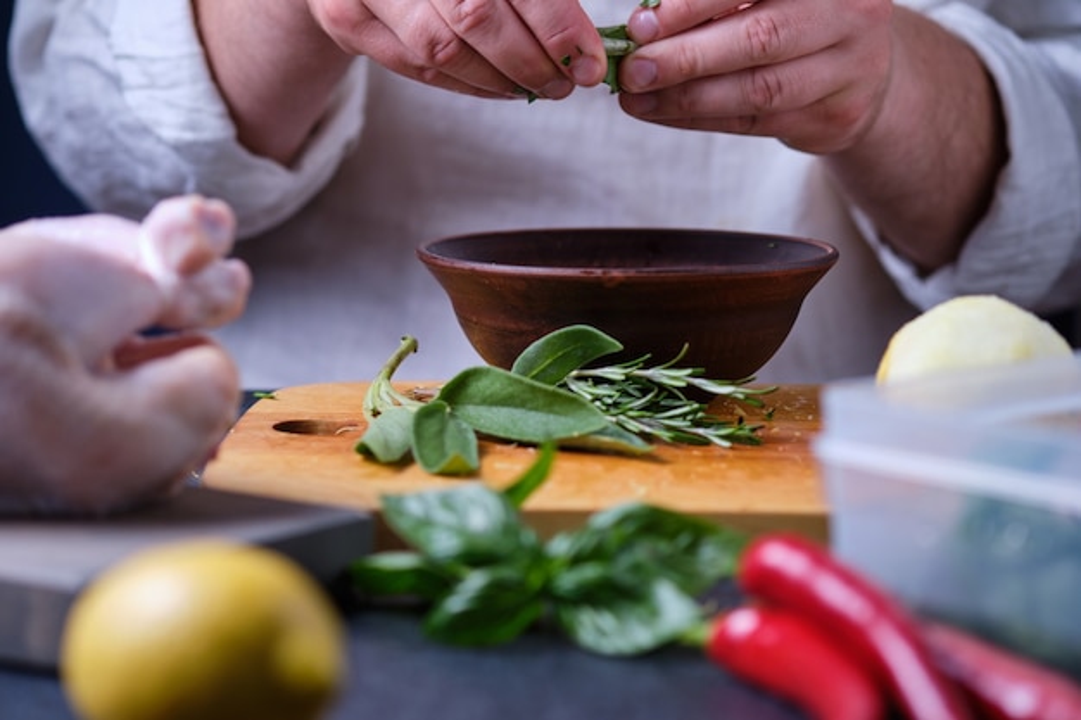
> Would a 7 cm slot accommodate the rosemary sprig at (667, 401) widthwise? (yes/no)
yes
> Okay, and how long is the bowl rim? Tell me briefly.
I make the bowl rim about 18.1 cm.
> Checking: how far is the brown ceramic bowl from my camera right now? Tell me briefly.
Somewhere near 84.8 cm.
